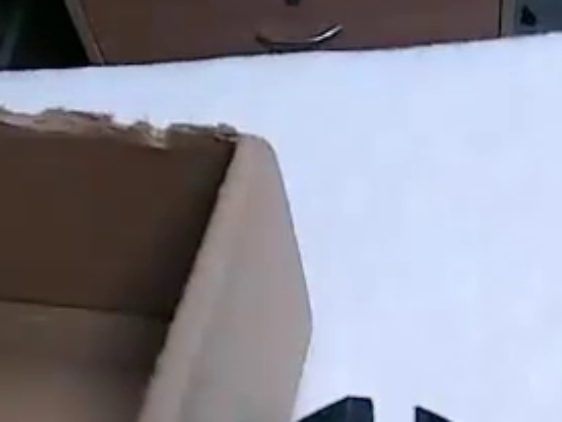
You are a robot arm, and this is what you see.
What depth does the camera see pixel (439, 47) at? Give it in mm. 217 mm
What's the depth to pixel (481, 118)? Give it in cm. 20.0 cm
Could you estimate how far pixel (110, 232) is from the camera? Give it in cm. 16.2 cm
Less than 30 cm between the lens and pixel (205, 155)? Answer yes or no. Yes
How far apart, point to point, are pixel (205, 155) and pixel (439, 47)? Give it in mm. 95 mm
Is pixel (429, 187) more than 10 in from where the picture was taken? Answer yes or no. No
